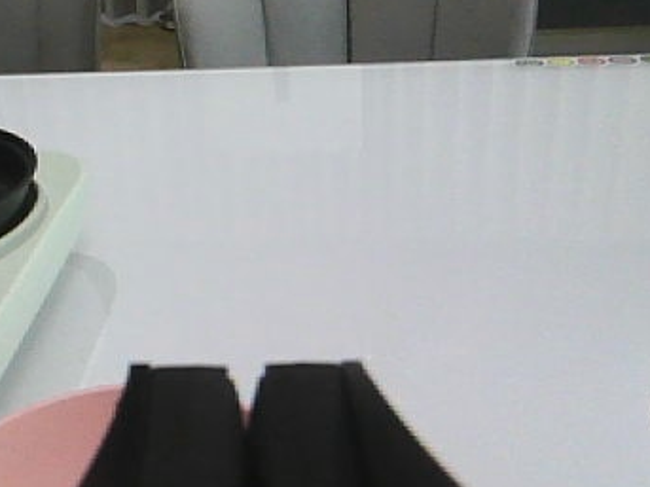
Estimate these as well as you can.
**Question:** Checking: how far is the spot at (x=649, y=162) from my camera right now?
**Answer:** approximately 69.2 cm

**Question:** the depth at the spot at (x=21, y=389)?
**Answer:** approximately 44.4 cm

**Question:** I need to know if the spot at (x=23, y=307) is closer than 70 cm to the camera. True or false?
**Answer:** true

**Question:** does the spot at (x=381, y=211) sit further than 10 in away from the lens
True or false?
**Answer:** true

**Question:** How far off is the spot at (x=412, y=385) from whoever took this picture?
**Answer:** approximately 45.1 cm

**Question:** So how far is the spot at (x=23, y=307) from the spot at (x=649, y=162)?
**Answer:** approximately 46.3 cm

